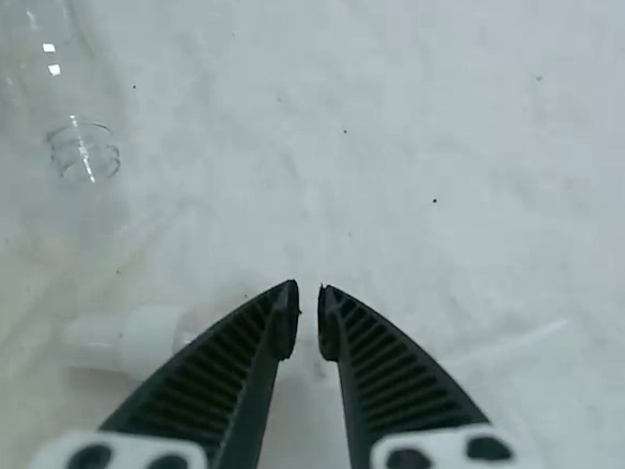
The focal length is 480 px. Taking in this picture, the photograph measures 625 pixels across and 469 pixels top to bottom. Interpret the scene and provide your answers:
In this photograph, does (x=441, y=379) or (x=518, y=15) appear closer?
(x=441, y=379)

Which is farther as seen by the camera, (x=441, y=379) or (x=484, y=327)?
(x=484, y=327)

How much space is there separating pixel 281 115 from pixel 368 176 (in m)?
0.039

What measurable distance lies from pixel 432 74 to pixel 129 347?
0.437 ft

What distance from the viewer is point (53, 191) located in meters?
0.179

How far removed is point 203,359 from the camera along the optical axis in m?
0.101

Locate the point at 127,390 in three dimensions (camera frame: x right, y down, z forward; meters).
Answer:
(-0.060, 0.051, 0.159)

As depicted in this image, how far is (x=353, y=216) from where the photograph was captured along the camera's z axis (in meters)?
0.162

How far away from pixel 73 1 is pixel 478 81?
0.528 feet

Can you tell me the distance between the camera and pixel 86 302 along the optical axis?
0.168 meters

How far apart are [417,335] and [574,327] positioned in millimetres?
47

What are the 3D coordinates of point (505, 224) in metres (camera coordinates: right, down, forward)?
(0.063, -0.003, 0.155)

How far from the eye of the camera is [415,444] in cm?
7.4

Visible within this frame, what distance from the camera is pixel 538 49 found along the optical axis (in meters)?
0.165

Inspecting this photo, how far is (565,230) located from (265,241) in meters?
0.098

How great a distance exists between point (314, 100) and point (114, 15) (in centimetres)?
8.9

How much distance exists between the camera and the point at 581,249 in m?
0.150

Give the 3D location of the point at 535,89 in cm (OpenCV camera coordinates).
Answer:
(7.6, -4.9, 16.3)

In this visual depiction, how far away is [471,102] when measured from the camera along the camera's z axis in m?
0.165

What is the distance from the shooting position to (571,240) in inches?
5.94

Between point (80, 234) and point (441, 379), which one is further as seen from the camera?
point (80, 234)
